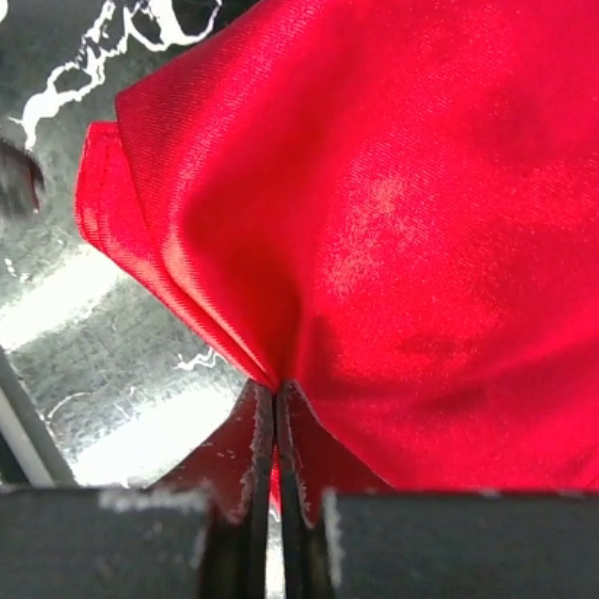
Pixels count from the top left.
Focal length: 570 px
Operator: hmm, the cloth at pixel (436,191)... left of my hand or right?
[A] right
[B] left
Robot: A
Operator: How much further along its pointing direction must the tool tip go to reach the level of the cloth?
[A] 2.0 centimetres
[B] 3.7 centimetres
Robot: A
